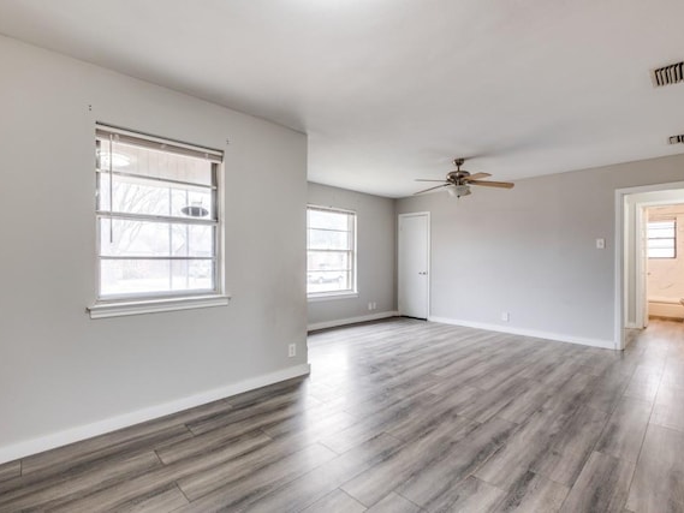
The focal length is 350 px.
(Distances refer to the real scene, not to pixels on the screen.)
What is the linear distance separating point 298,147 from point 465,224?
3.72 m

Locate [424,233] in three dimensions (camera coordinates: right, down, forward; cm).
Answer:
(161, -44, 676)

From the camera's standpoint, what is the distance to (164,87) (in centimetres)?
266

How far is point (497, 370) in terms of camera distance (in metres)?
3.75

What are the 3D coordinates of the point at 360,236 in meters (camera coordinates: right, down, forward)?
(0.34, -0.39, 6.59)

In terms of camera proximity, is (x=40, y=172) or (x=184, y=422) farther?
(x=184, y=422)

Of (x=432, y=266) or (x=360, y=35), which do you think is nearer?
(x=360, y=35)

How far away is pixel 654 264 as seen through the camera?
743cm

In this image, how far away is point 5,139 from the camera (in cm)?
207

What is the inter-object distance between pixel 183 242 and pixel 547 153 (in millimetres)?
4137

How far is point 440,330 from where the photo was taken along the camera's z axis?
571 centimetres

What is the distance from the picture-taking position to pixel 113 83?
8.01ft

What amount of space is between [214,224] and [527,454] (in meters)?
2.84

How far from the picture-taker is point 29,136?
2141 mm

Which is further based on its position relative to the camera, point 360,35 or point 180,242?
point 180,242

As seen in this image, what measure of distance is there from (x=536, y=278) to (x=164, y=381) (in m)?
5.13

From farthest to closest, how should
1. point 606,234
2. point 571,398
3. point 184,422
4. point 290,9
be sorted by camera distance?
point 606,234 > point 571,398 > point 184,422 > point 290,9

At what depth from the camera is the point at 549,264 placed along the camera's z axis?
204 inches

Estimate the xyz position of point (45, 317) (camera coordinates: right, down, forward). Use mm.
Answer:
(-1863, 385, 2176)

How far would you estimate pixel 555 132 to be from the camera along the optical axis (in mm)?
3484

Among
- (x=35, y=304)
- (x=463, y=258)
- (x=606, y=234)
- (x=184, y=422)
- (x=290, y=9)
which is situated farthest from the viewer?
(x=463, y=258)

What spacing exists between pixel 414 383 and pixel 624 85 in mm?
2940

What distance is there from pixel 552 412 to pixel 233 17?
137 inches
